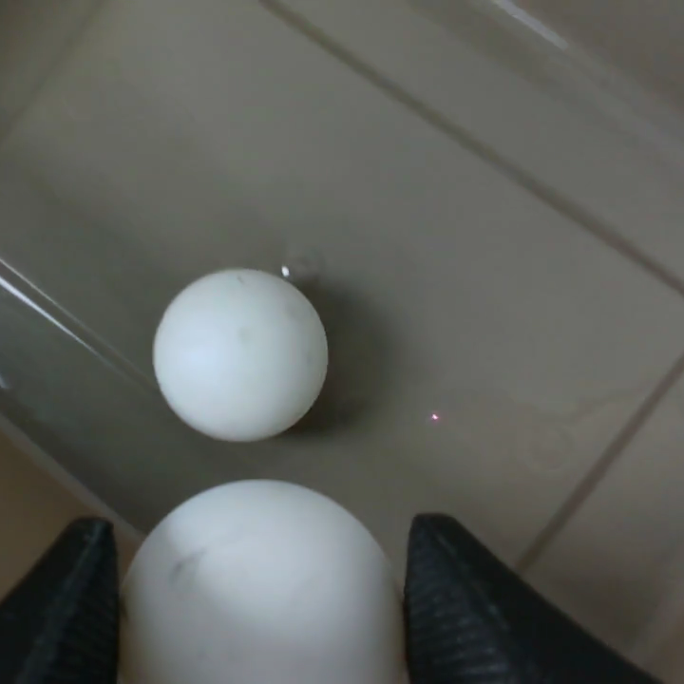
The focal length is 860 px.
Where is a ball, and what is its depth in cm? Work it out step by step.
Pixel: (239, 340)
Endpoints: (153, 355), (327, 355)
Apparent span = 327 - 153 = 174 px
Physical span ≈ 3.8 cm
Distance from the camera = focal length · physical span / apparent span = 860 · 3.8 / 174 = 18.8 cm
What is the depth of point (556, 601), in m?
0.20
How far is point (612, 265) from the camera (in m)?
0.21
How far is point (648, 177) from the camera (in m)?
0.21
